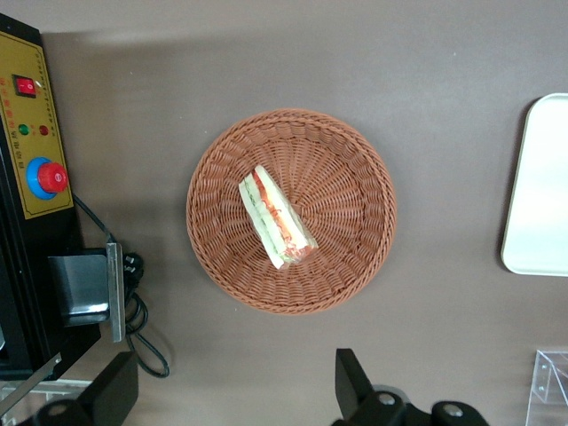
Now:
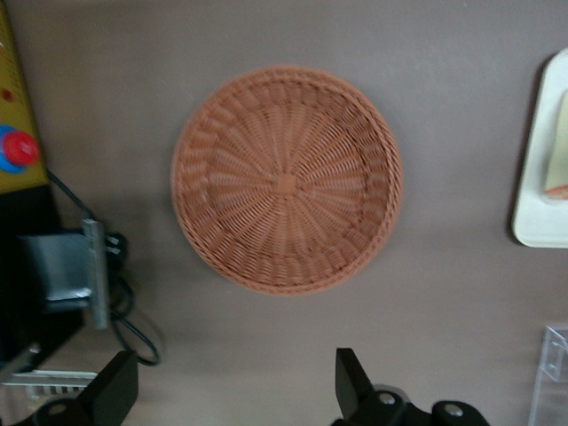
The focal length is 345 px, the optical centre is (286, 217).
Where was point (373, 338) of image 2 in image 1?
[370, 357]
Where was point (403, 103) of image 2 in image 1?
[398, 140]
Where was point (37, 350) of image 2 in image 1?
[58, 359]
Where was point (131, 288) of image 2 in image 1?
[145, 304]
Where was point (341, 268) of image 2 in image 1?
[339, 290]
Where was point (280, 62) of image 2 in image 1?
[286, 102]
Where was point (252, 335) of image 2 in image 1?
[256, 350]
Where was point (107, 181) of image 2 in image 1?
[127, 205]
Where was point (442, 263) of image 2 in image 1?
[435, 287]
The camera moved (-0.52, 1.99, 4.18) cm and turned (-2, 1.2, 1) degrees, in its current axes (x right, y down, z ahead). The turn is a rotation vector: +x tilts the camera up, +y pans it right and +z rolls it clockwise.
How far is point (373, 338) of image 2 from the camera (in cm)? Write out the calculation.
Same point in image 1: (370, 357)
Lens distortion: small
With the camera's turn undone = (370, 357) rotated by (2, -1.2, -1) degrees = (364, 341)
Disparity in x = 364 - 373 = -9 px, too small to triangulate
Estimated depth ≈ 55.2 cm
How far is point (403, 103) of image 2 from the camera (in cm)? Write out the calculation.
Same point in image 1: (398, 140)
Lens distortion: small
With the camera's turn undone = (398, 140) rotated by (2, -1.2, -1) degrees = (390, 126)
Disparity in y = 126 - 103 = 23 px
Pixels from centre = 126 - 217 = -91 px
Depth = (focal length · move down - pixels from centre · move ahead) / disparity = (345 · 1.99 - (-91) · 4.18) / 23 = (686.55 - (-380.38)) / 23 = 1066.93 / 23 = 46.4 cm
